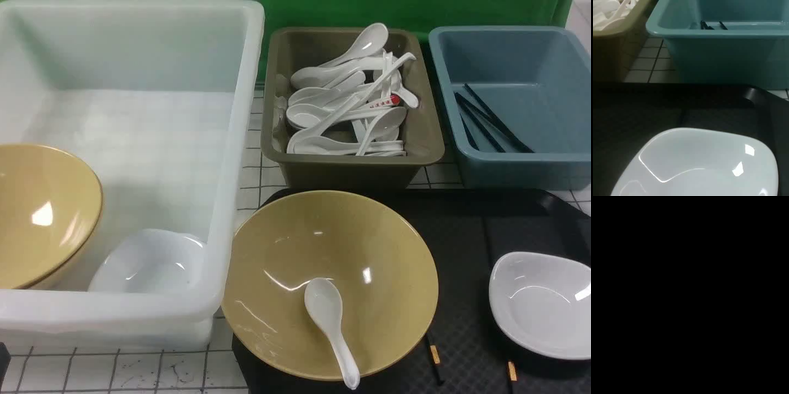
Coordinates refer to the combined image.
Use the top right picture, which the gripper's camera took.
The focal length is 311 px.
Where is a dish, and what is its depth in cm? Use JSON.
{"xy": [695, 185], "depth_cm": 29.0}
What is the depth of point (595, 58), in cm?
38.4
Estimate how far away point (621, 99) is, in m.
0.408
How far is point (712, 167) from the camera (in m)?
0.302
